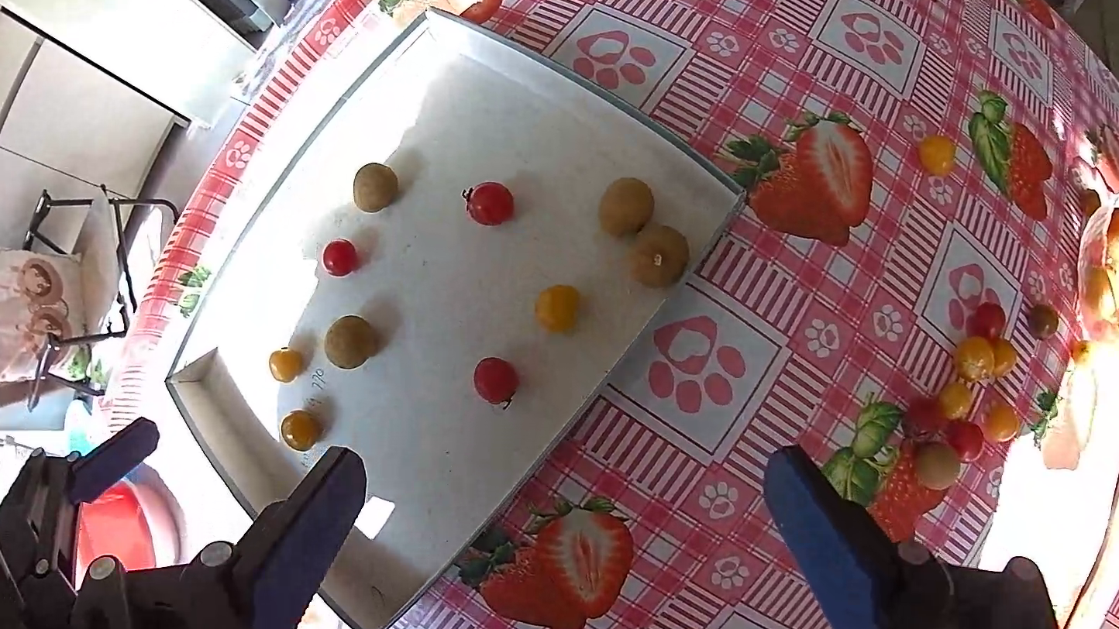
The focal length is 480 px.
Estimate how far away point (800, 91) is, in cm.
22.8
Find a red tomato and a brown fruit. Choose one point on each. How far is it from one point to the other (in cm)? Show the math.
Red tomato: at (490, 204), depth ~ 22.4 cm
Brown fruit: at (375, 187), depth ~ 23.5 cm
Offset in the image plane ~ 6.7 cm
Depth offset = 23.5 - 22.4 = 1.1 cm
Distance = sqrt(offset in the image plane**2 + depth offset**2) = sqrt(6.7**2 + 1.1**2) = 6.8 cm
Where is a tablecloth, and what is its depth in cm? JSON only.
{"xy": [808, 43], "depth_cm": 23.0}
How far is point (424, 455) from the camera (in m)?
0.230
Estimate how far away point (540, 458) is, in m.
0.195
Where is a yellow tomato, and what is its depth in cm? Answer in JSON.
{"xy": [301, 428], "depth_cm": 22.7}
